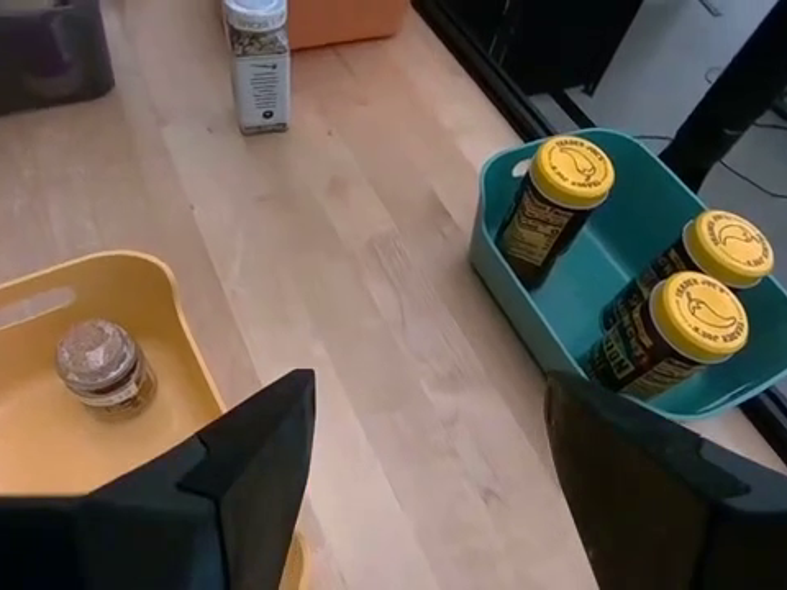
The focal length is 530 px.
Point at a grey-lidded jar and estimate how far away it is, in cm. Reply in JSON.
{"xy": [105, 374], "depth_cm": 26.5}
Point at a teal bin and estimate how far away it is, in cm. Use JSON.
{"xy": [633, 226], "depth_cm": 40.9}
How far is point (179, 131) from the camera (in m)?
0.437
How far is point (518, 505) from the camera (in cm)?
31.8
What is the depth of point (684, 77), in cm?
222.4
